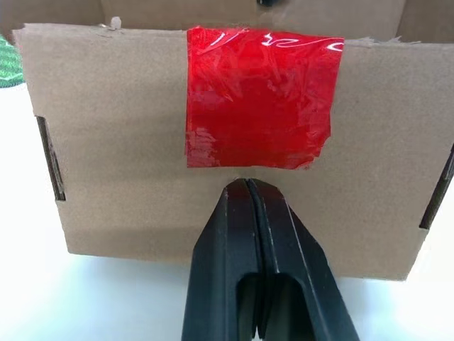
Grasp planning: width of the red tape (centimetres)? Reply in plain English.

It measures about 4.3 centimetres.

